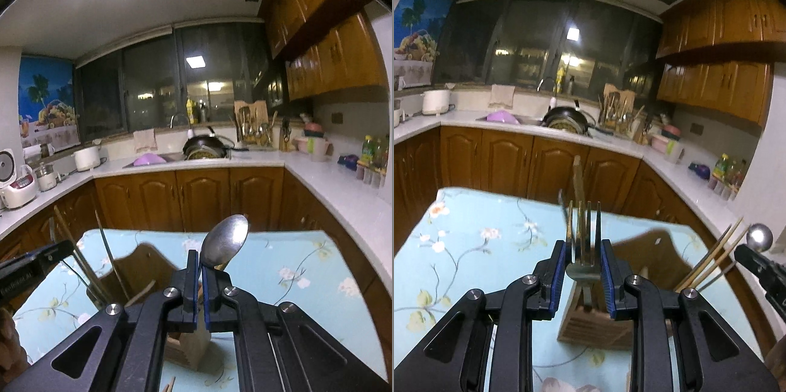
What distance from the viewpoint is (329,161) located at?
104.5 centimetres

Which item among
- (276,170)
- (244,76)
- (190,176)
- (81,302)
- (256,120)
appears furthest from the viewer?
(244,76)

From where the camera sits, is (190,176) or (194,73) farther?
(194,73)

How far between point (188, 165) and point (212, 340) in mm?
1044

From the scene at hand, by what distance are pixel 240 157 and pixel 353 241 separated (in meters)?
0.973

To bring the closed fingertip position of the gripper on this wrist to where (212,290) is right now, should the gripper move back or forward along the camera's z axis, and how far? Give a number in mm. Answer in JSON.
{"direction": "back", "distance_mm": 47}

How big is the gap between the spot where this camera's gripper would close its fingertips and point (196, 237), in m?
0.383

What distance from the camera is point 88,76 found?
1659 millimetres

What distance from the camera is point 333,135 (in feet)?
3.796

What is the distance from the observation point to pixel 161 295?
0.075m

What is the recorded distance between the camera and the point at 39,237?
0.796m

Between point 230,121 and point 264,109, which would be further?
point 230,121

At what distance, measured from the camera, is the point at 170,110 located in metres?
1.720

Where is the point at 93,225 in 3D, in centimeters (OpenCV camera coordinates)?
(-82.7, 22.7, 132.6)

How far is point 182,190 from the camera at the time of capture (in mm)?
1255

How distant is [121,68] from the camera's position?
159.9cm

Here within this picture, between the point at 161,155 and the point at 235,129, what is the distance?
71.4cm

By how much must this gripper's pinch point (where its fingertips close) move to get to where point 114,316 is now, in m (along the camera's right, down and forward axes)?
(-0.036, 0.004, -0.069)

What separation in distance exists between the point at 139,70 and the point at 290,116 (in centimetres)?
162.3

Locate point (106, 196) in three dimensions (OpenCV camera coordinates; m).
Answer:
(-0.725, -0.006, 1.383)

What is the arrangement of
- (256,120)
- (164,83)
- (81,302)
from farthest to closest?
(164,83)
(256,120)
(81,302)

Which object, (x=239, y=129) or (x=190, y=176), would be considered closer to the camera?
(x=190, y=176)

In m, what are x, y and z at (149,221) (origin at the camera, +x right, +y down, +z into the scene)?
(-0.357, 0.192, 1.397)

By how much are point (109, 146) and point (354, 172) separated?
216.0 cm

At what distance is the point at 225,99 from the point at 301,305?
1.751 m

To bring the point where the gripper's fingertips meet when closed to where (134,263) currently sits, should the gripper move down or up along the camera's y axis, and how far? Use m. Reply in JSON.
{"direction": "down", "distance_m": 0.039}

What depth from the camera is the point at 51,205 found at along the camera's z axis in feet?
3.033
